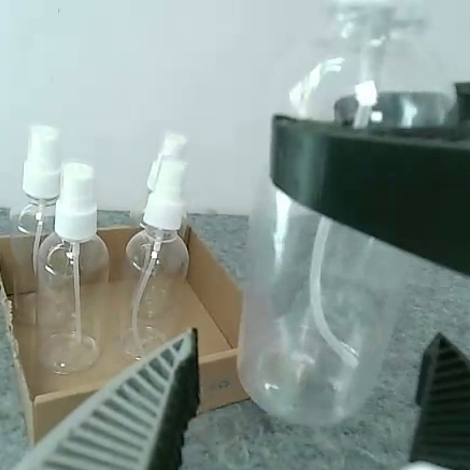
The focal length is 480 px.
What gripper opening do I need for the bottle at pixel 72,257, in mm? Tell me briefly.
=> The width of the bottle at pixel 72,257 is 41 mm.
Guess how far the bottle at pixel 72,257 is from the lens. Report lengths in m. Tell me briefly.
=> The camera sees the bottle at pixel 72,257 at a depth of 0.288 m.
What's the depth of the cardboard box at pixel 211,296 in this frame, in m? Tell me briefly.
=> The depth of the cardboard box at pixel 211,296 is 0.409 m.
